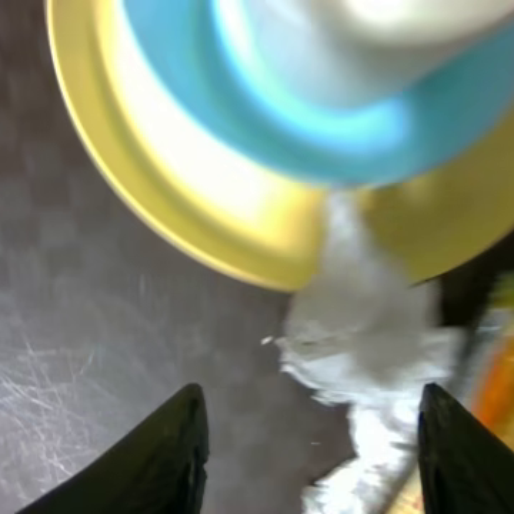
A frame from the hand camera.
The gap between the jaw tips and the yellow plate at column 243, row 220 is about 3.5 in.
